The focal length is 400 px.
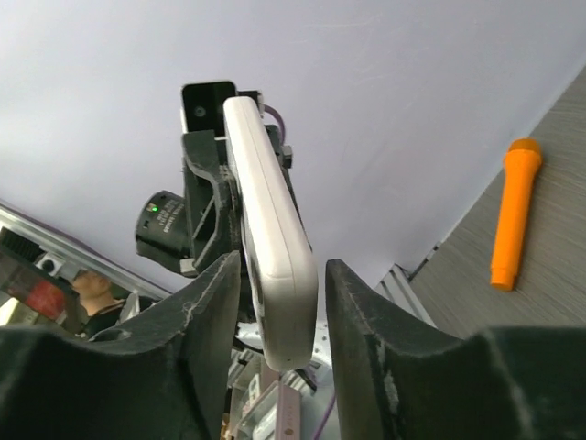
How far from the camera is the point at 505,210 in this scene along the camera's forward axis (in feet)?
1.78

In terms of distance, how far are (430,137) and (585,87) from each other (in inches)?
9.10

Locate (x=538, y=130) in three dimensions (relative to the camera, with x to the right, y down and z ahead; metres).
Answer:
(0.389, -0.141, 0.625)

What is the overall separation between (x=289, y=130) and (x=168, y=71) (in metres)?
0.23

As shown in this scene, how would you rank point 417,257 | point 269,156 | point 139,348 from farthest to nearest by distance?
point 417,257
point 269,156
point 139,348

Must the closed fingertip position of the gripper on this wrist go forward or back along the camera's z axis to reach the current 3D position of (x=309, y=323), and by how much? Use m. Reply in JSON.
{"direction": "back", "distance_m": 0.025}

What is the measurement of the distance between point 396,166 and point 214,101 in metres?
0.50

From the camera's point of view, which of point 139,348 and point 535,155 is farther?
point 535,155

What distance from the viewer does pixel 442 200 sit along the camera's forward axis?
76.0 cm

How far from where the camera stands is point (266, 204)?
13.5cm

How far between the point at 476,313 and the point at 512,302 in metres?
0.06

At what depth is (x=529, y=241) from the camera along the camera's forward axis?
1.716ft

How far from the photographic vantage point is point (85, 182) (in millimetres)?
716

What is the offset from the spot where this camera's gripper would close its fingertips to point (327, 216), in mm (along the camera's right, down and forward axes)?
(70, -23, 612)

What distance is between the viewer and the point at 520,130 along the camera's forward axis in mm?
719

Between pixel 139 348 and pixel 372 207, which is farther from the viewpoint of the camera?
pixel 372 207

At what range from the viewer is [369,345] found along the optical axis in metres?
0.07

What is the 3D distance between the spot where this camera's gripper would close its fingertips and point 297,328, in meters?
0.03

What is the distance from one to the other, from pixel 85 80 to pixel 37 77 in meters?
0.08

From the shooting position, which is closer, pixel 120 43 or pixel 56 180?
pixel 120 43

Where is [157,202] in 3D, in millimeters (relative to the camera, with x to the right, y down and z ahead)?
(-117, -15, 340)

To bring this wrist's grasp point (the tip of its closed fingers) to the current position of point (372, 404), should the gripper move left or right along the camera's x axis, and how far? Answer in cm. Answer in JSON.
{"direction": "right", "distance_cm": 1.9}

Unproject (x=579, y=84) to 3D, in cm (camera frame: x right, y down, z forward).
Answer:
(43.4, -20.5, 60.0)

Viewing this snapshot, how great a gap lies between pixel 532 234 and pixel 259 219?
0.51m

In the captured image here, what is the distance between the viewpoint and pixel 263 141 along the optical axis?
0.17 meters

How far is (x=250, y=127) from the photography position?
17.7 centimetres

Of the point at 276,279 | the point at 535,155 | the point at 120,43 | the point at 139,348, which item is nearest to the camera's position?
the point at 139,348
